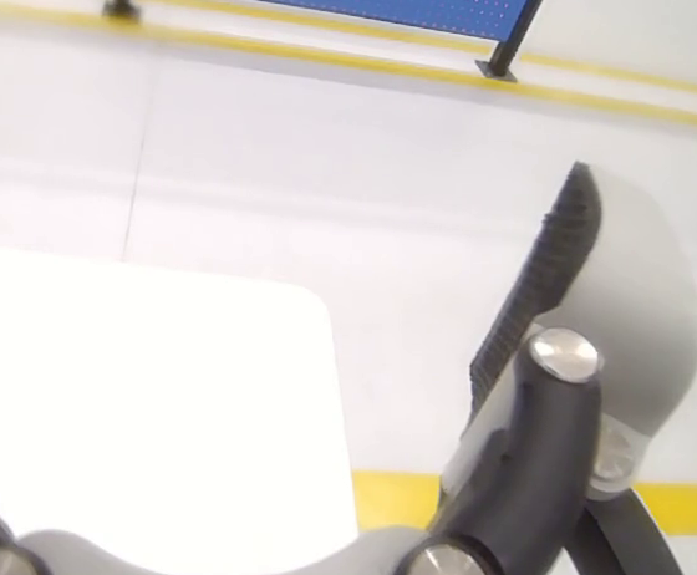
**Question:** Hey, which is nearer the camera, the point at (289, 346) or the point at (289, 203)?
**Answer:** point at (289, 346)

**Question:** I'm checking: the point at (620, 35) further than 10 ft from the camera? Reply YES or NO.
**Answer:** NO.

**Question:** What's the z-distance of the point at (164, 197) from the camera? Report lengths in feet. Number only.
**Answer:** 4.7

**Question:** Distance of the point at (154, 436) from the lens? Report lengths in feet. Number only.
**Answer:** 1.3

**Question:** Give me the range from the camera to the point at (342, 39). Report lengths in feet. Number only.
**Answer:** 7.0

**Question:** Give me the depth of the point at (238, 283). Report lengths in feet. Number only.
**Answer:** 1.6

